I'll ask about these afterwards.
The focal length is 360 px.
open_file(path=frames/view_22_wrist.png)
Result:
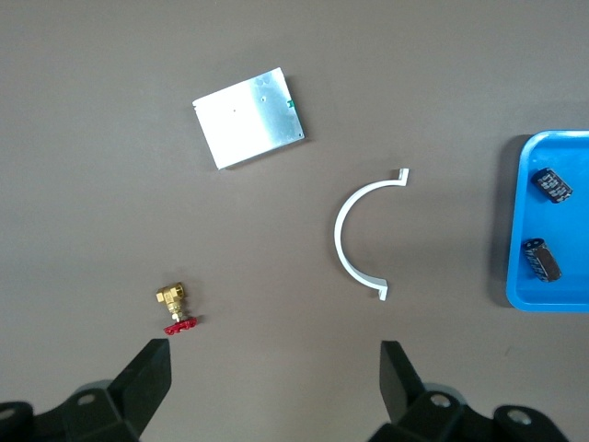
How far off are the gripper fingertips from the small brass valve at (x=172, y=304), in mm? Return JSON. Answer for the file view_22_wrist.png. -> {"answer_mm": 436}
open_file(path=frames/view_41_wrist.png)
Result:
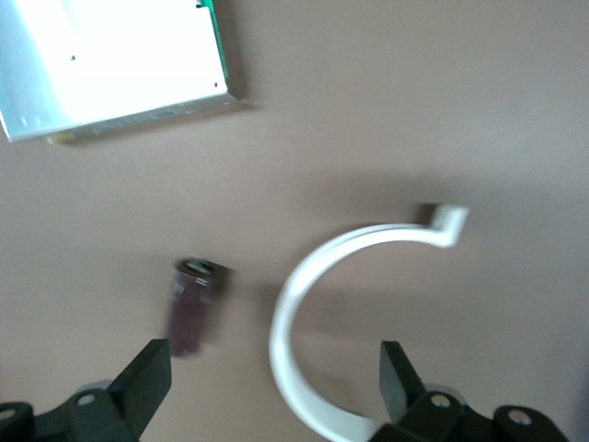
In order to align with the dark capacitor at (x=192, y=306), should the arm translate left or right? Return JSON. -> {"answer": "left"}
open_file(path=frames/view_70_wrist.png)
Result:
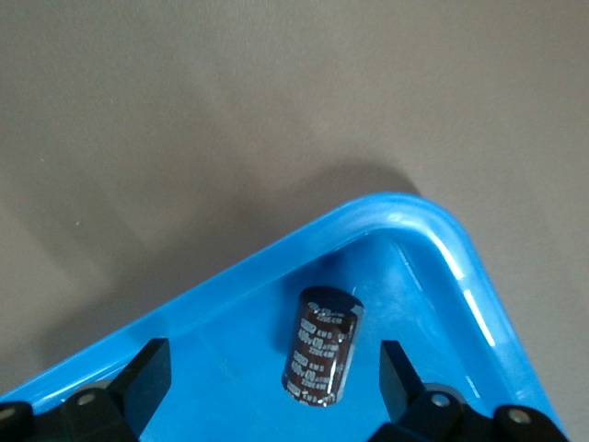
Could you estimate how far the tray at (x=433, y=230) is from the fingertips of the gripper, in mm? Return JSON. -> {"answer_mm": 91}
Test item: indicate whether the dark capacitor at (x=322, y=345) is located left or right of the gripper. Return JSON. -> {"answer": "right"}
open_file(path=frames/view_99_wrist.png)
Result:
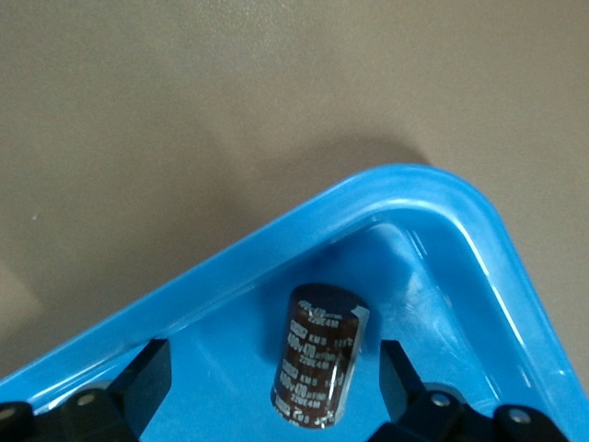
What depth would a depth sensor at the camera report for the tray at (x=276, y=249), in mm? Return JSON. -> {"answer_mm": 116}
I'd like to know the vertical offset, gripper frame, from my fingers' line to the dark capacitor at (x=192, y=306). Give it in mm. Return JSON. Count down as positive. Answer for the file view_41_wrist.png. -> {"down_mm": -2}
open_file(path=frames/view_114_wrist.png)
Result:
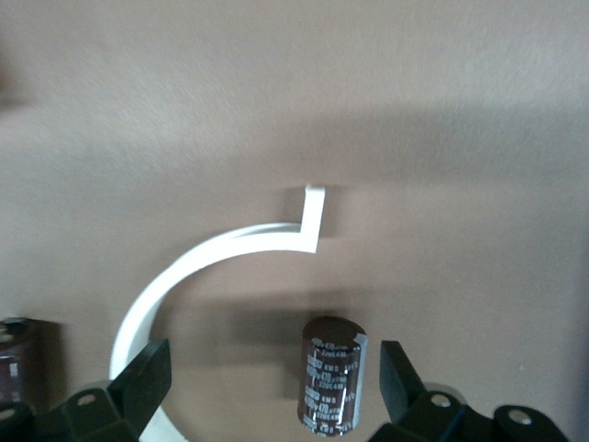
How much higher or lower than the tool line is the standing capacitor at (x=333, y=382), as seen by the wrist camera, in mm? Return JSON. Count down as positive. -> {"down_mm": 5}
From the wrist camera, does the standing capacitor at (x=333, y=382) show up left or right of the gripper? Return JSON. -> {"answer": "right"}
